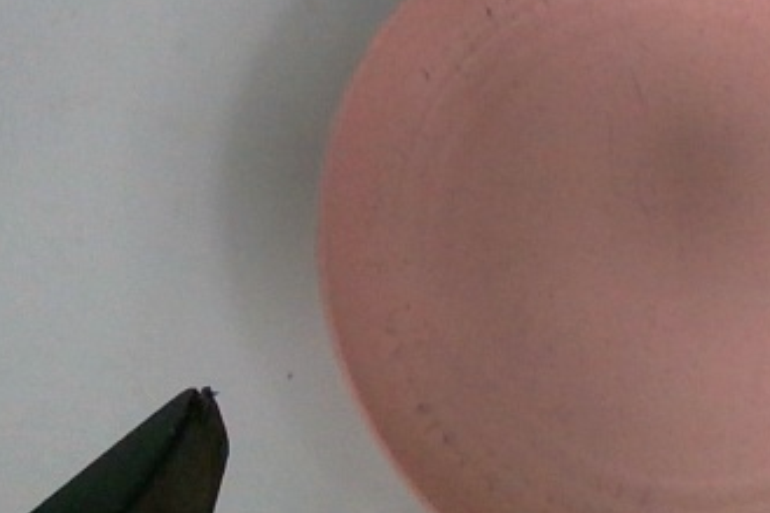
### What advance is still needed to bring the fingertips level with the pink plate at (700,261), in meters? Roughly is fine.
0.17 meters.

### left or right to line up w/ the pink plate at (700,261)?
Right.

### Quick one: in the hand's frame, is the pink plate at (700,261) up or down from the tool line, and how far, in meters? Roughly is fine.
Down: 0.10 meters.

